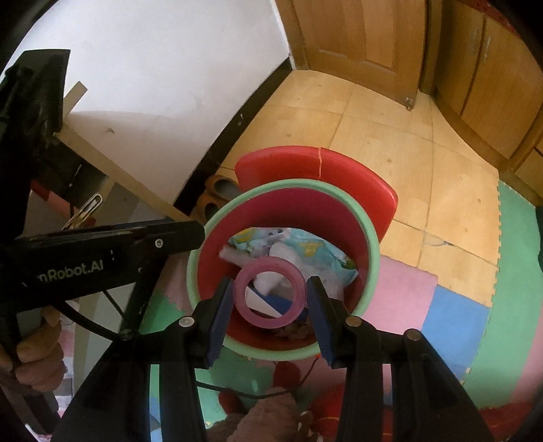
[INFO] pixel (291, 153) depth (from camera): 30.4 cm
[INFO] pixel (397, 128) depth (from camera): 81.9 cm
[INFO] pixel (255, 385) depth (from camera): 61.6 cm
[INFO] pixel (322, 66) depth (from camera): 106.1 cm
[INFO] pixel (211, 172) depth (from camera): 99.1 cm
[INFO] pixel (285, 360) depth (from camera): 19.3 cm
